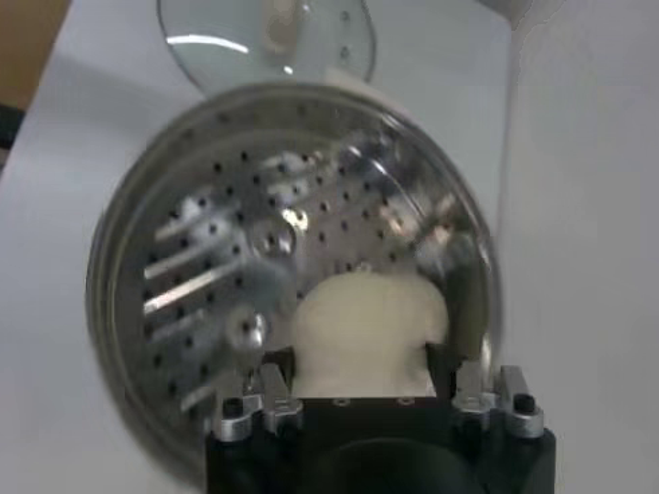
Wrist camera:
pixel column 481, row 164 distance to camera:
0.647 m.
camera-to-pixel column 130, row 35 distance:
0.527 m.
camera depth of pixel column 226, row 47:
0.556 m.
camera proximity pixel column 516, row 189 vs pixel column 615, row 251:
Pixel column 615, row 251.
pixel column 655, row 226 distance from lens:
0.434 m.
